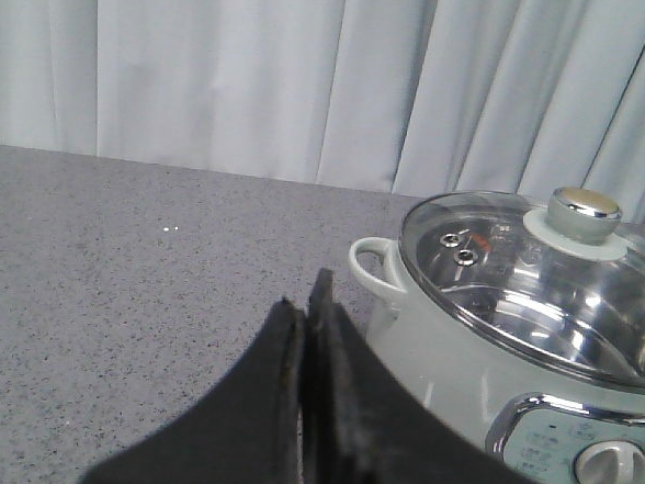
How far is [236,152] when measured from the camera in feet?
2.55

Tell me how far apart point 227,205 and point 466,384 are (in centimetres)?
44.3

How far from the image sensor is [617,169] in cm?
81.0

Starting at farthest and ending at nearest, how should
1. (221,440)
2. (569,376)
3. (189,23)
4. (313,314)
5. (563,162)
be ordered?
1. (563,162)
2. (189,23)
3. (569,376)
4. (313,314)
5. (221,440)

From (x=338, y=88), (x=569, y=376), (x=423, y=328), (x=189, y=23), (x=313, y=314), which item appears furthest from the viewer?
(x=338, y=88)

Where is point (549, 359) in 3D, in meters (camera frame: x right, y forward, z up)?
(0.126, 0.306, -0.065)

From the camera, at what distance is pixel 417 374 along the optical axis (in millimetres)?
367

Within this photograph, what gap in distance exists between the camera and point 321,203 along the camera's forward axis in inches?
29.43

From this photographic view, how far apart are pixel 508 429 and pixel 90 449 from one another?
0.889 feet

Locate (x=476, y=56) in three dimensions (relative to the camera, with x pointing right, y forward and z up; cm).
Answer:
(20.4, 70.8, 24.5)

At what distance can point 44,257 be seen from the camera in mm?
544

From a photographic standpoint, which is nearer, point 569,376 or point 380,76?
point 569,376

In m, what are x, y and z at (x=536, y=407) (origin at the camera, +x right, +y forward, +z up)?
(0.122, 0.316, -0.094)

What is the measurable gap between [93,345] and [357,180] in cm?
46.1

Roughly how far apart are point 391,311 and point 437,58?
43.6cm

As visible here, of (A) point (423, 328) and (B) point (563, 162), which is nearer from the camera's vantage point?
(A) point (423, 328)

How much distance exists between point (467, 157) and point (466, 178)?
0.03 metres

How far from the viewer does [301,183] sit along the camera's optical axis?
0.80 metres

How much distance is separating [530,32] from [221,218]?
46.5cm

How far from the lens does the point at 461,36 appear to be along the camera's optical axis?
68.8 centimetres

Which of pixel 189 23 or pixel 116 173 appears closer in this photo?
pixel 189 23

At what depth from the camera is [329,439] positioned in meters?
0.08

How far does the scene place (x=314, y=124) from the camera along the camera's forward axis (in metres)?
0.75
